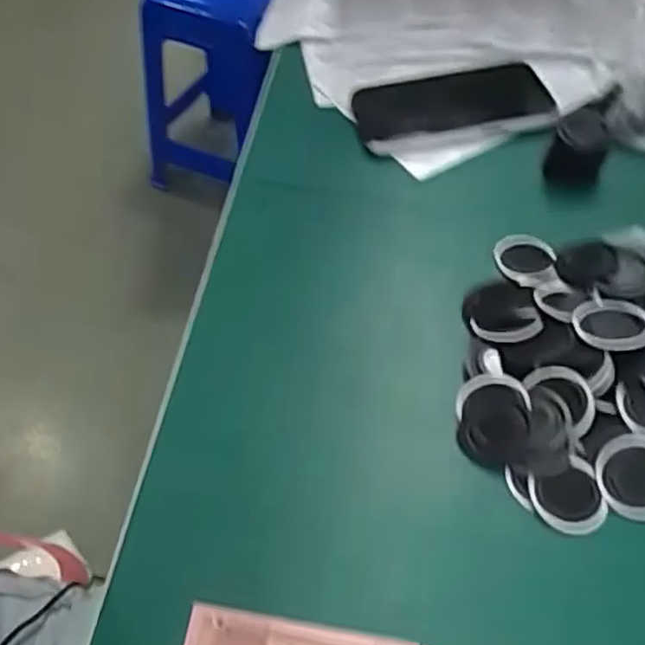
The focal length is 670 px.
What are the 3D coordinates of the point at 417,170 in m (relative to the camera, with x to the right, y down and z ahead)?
(0.070, -0.113, 0.526)

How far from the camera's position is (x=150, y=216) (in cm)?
179.0

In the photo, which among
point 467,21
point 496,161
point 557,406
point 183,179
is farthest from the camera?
point 183,179

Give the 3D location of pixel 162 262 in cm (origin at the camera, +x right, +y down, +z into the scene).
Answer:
(-45.6, -16.6, 186.5)

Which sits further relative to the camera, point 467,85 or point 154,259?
point 154,259

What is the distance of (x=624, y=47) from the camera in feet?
1.84

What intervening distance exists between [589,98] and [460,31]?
0.399 feet

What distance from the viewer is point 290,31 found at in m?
0.64

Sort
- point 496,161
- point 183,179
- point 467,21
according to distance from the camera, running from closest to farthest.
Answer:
1. point 496,161
2. point 467,21
3. point 183,179

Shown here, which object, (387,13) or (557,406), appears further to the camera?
(387,13)

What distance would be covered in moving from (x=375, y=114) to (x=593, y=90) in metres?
0.17

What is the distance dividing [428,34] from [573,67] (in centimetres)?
12.3

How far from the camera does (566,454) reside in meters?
0.36

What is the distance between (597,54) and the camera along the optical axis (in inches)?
22.77

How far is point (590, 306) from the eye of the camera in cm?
41.1

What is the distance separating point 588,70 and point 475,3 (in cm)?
12.3

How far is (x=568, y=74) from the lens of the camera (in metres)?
0.59

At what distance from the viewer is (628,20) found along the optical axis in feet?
1.78

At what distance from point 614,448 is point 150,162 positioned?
1554 millimetres

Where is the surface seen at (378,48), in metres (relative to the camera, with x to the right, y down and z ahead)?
(0.045, -0.232, 0.601)

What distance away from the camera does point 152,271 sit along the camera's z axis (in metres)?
1.89

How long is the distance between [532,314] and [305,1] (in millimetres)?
423

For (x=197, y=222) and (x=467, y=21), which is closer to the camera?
(x=467, y=21)
